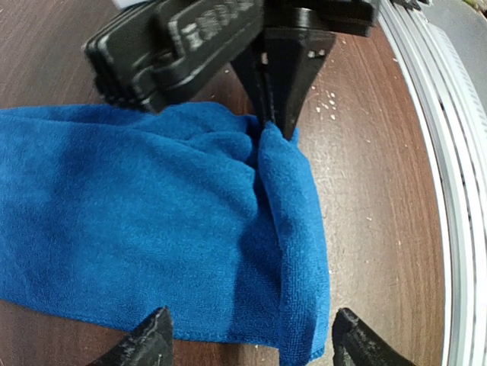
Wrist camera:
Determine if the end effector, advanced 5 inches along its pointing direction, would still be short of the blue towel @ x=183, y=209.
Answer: no
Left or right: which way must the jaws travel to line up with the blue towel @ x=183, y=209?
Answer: left
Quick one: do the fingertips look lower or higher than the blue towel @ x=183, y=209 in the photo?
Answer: lower
